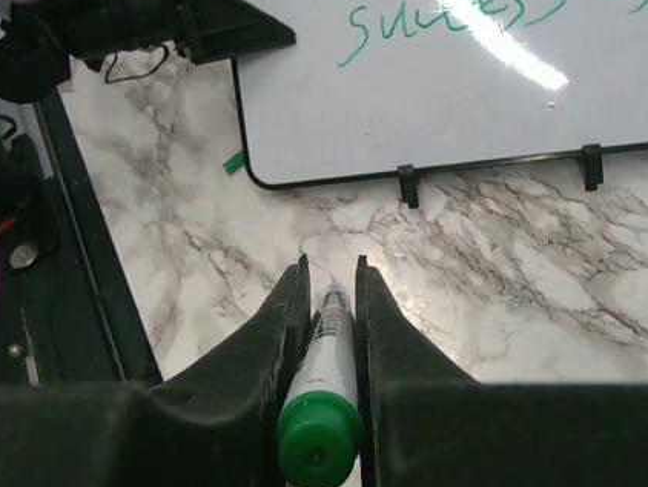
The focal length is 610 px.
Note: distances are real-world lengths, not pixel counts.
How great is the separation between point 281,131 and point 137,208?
0.183m

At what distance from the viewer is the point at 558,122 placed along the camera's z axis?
45.1cm

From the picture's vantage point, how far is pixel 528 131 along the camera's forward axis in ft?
1.506

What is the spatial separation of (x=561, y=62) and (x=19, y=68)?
441 millimetres

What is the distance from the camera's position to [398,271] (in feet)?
1.580

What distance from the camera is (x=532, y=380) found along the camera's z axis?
0.407 meters

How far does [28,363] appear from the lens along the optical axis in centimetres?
54.2

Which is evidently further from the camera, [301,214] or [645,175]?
[301,214]

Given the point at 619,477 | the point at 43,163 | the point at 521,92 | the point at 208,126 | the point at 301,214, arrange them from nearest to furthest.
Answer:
the point at 619,477 → the point at 521,92 → the point at 301,214 → the point at 208,126 → the point at 43,163

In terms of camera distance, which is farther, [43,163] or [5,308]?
[43,163]

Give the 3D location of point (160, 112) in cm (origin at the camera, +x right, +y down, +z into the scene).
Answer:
(-18.2, -14.6, 67.5)

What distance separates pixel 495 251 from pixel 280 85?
0.745 feet

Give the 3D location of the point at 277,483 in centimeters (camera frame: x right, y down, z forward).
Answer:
(-0.6, 3.3, 8.6)

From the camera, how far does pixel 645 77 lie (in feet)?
1.401

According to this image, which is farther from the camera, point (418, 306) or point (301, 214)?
point (301, 214)

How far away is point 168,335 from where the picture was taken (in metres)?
0.518

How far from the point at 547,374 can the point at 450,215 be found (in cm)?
14.8

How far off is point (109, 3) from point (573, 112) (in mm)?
382

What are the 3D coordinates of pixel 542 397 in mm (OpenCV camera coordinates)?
(12, 9, 34)

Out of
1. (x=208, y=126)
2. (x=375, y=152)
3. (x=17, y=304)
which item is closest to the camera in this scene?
(x=375, y=152)

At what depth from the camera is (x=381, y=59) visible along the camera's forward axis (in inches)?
19.02

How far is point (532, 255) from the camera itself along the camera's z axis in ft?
1.483

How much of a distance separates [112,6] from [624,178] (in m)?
0.435
